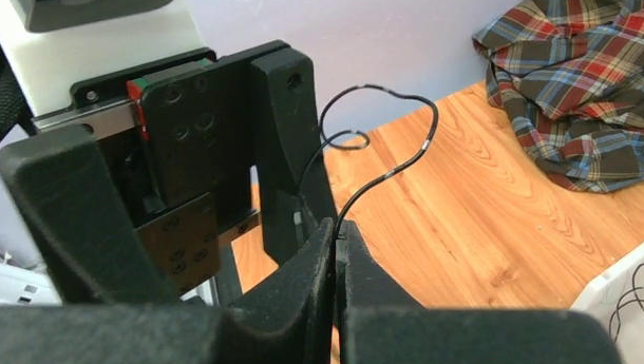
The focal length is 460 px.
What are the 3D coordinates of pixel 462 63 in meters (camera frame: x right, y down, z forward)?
(0.241, -0.202, 0.753)

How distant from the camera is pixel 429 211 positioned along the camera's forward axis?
58.4 cm

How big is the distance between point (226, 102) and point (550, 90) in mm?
563

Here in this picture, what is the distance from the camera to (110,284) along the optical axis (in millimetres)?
132

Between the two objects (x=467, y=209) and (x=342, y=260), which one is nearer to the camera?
(x=342, y=260)

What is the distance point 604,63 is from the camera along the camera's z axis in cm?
58.2

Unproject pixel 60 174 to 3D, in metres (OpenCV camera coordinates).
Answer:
(-0.066, -0.002, 0.119)

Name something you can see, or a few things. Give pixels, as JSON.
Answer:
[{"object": "single black cable", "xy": [367, 139]}]

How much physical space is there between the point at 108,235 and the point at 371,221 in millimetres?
488

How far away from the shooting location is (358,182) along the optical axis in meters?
0.66

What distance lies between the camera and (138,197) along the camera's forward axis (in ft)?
0.53

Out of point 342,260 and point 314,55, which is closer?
point 342,260

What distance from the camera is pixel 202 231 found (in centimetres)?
18.6

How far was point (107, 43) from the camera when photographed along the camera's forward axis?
0.472 feet

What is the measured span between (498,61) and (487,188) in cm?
22.5

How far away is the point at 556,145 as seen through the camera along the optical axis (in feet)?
1.88

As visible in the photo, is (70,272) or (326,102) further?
(326,102)

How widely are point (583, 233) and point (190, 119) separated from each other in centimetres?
49.1
